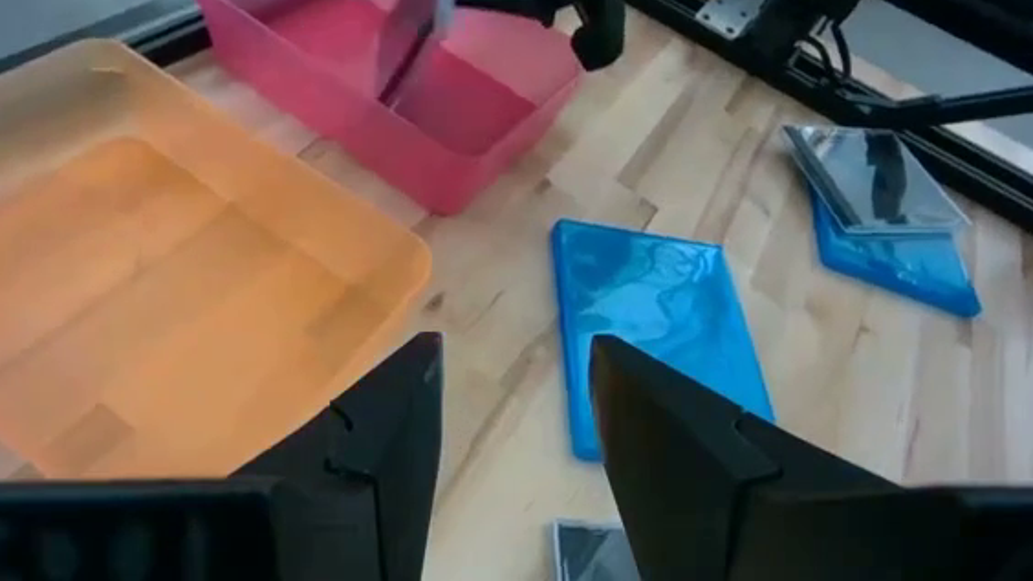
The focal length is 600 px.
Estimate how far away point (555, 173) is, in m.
0.524
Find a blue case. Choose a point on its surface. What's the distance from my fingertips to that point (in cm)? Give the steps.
Where the fingertips would meet: at (521, 361), depth ≈ 11.0 cm
Blue case: at (914, 266), depth ≈ 54.3 cm
Forward = object depth − fingertip depth = 54.3 − 11.0 = 43.3 cm
Right of the fingertips ≈ 40.5 cm
Down from the fingertips ≈ -1.0 cm
Straight-line distance = √(forward² + right² + down²) = √(43.3² + 40.5² + (-1.0)²) = 59.3 cm
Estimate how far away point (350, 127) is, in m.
0.441
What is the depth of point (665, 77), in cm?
68.3
